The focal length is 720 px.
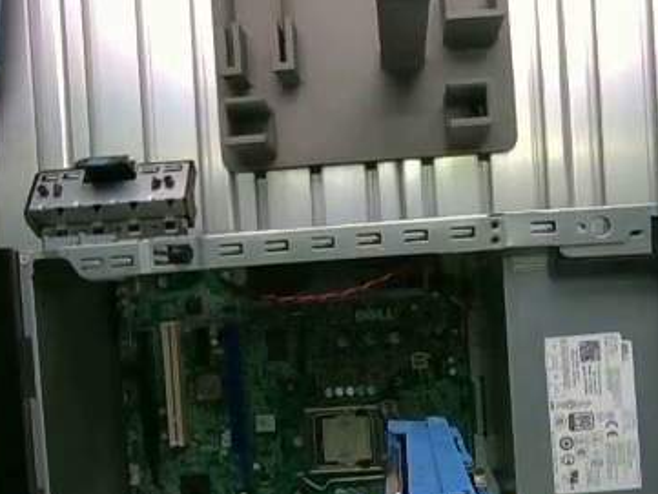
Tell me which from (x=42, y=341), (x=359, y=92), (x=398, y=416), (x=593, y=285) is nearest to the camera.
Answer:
(x=593, y=285)

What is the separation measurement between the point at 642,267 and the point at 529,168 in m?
0.18

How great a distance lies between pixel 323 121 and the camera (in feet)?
1.70

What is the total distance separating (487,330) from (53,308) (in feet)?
0.83

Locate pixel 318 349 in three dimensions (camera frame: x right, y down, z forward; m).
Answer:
(-0.007, 0.070, 0.494)

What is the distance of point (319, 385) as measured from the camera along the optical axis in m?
0.49

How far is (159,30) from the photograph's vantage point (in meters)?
0.54

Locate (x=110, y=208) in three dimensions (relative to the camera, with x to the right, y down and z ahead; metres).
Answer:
(-0.116, -0.019, 0.399)

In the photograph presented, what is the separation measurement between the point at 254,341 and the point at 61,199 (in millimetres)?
162

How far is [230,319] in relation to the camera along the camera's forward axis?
0.50m

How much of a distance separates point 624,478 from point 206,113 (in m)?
0.37

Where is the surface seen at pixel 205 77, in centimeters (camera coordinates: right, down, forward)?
(-8.7, -11.9, 53.6)

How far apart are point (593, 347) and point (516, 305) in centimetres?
4.3

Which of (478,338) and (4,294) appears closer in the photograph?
(4,294)

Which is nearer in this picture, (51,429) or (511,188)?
(51,429)

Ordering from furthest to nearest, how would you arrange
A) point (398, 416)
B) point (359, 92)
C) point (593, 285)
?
point (359, 92) → point (398, 416) → point (593, 285)

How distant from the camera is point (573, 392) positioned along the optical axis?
0.34m

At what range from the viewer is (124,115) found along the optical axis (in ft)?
1.77

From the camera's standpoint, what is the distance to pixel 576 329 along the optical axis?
34.1cm

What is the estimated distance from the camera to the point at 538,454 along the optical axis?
338 mm

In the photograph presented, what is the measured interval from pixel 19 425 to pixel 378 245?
0.20 metres

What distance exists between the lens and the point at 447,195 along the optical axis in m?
0.51

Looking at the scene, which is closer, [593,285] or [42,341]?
[593,285]
